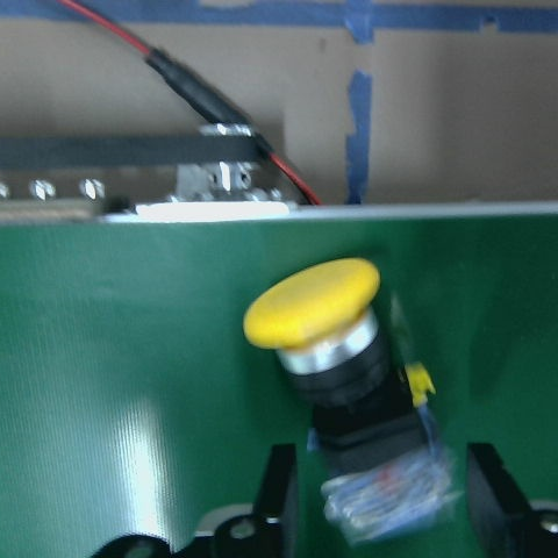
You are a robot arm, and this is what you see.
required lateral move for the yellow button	left
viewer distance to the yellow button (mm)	153
